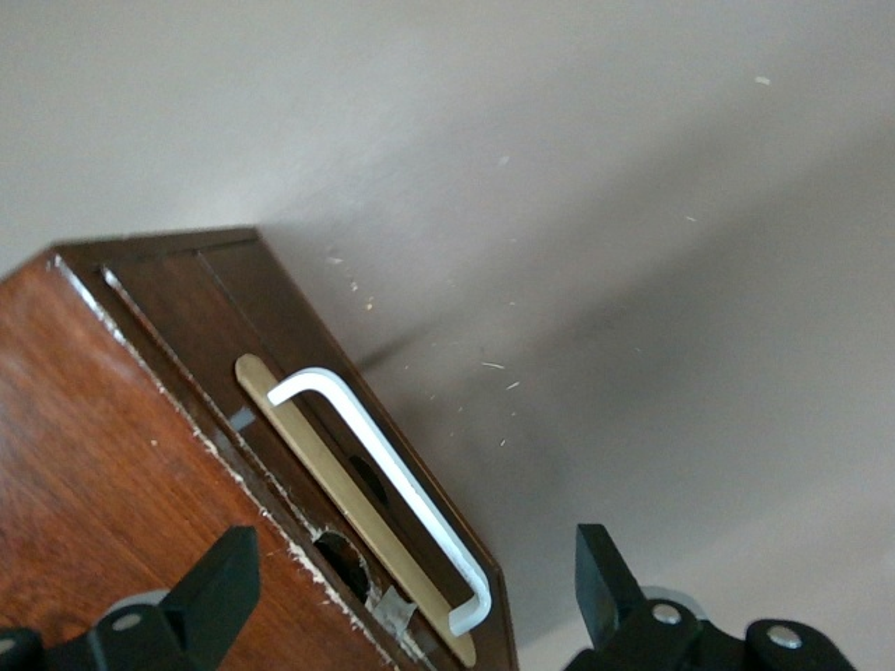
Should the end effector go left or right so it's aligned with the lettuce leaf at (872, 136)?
I don't see a lettuce leaf.
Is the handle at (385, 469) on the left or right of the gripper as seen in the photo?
Easy: left.
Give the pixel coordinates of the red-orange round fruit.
I'd need a view that shows the red-orange round fruit, and this one doesn't.
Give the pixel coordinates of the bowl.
I can't spot any bowl.
